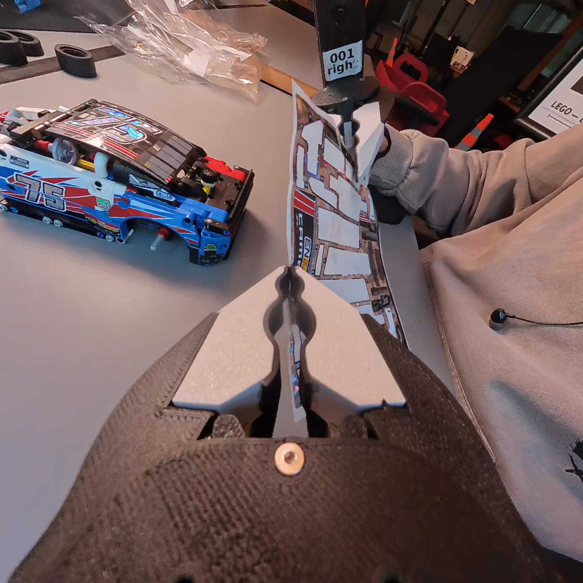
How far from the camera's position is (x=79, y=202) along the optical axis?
0.651ft

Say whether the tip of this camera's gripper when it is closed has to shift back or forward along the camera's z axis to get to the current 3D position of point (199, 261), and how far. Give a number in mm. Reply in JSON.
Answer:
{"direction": "forward", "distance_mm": 74}

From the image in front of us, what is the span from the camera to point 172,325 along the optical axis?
192 mm

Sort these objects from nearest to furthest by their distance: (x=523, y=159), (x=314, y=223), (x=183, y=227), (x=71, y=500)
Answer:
(x=71, y=500)
(x=314, y=223)
(x=183, y=227)
(x=523, y=159)

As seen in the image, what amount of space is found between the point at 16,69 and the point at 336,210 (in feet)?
1.548

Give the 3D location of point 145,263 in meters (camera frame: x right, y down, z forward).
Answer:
(-0.129, -0.025, 0.216)

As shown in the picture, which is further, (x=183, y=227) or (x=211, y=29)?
(x=211, y=29)

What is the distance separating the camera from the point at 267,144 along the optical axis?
0.423 metres

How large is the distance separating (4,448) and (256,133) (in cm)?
48.0

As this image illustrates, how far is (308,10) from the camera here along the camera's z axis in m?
1.921

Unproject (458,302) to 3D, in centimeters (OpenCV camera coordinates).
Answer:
(19.2, 1.2, 28.0)

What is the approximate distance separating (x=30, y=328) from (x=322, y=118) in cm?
23.9

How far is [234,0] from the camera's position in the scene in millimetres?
970

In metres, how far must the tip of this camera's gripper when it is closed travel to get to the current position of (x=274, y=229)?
0.161

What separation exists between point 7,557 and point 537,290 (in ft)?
1.314

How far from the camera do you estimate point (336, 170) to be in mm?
183

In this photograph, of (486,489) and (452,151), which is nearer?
(486,489)

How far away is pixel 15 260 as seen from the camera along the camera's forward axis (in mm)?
183

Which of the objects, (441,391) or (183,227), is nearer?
(441,391)

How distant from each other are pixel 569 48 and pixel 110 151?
23.330ft

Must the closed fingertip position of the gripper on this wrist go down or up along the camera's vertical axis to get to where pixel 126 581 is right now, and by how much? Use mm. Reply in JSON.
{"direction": "down", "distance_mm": 58}

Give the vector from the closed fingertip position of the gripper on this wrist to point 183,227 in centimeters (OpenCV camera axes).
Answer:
(-8.9, -3.8, 4.9)

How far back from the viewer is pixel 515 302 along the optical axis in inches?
9.51

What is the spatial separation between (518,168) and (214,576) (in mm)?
494

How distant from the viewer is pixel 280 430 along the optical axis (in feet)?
0.571

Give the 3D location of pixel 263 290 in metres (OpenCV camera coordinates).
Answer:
(-0.013, -0.001, 0.109)

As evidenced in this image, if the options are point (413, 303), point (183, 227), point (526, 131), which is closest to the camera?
point (183, 227)
